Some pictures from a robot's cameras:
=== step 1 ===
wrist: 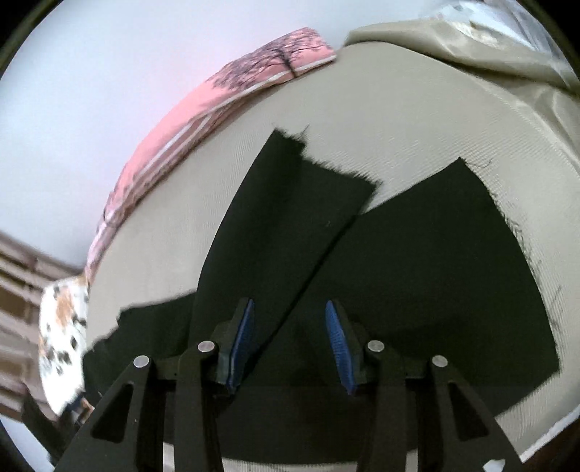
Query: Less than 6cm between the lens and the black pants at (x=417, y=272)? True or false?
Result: False.
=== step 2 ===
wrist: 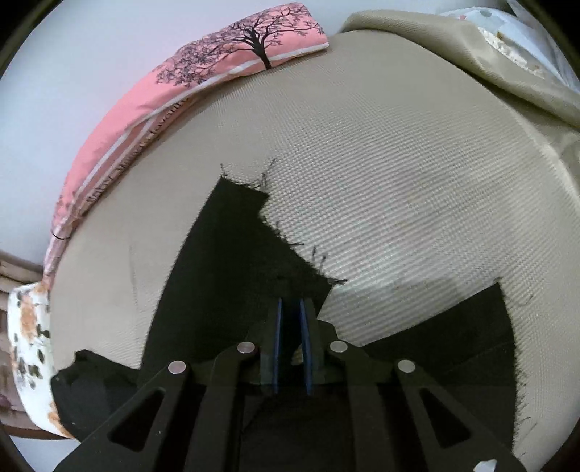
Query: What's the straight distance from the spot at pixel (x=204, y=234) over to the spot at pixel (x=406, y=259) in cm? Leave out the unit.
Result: 14.0
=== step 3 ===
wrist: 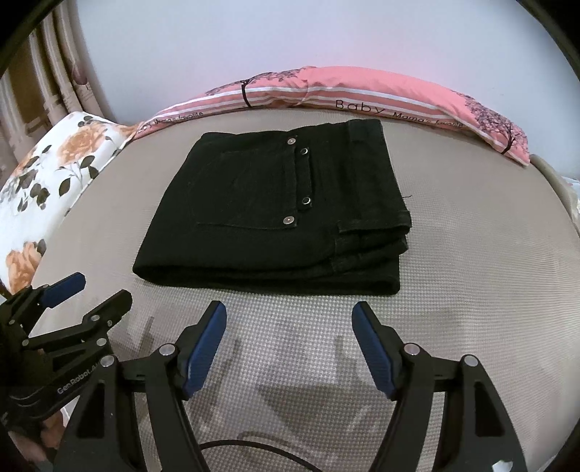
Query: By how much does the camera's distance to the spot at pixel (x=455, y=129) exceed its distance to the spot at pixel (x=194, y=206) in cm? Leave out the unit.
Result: 9.3
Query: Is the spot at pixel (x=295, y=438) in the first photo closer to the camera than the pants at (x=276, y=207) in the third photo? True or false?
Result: True.
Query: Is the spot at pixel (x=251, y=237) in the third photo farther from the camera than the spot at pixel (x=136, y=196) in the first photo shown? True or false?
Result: False.
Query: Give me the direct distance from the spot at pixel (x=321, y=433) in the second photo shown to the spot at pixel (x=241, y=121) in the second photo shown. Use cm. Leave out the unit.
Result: 26.2
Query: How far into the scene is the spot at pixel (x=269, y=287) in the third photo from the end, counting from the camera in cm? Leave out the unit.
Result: 18.0
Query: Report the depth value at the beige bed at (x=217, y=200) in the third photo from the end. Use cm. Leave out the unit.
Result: 28.2
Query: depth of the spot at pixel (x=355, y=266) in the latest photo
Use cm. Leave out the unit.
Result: 16.6
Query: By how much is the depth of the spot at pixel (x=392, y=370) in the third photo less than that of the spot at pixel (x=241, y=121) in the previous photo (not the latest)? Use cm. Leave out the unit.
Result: 13.5
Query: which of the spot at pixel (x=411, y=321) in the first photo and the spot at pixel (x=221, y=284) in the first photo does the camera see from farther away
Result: spot at pixel (x=221, y=284) in the first photo
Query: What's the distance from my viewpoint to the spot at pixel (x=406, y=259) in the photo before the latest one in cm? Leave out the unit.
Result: 10.9
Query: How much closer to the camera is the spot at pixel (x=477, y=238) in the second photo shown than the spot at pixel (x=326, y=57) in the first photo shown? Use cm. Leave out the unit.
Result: 18.3
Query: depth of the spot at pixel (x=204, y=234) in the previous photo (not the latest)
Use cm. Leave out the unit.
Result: 16.3
